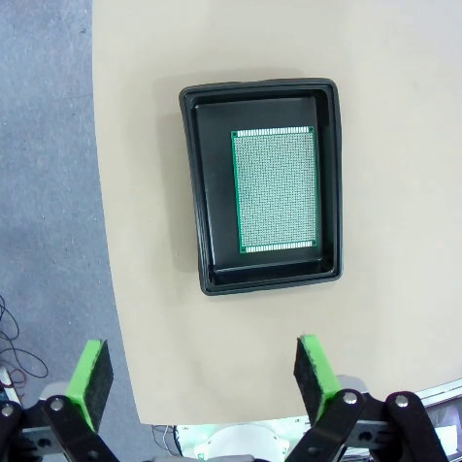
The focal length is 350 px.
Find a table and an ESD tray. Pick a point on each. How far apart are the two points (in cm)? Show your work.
Table: pixel (396, 146), depth ≈ 31.7 cm
ESD tray: pixel (212, 214), depth ≈ 33.5 cm
Difference across the image ≈ 20.6 cm
Depth difference = 33.5 − 31.7 = 1.8 cm
Distance = √(difference across the image² + depth difference²) = √(20.6² + 1.8²) = 20.7 cm
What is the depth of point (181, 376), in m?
0.395
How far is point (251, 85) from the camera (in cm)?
27.4
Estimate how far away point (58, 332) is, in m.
1.381
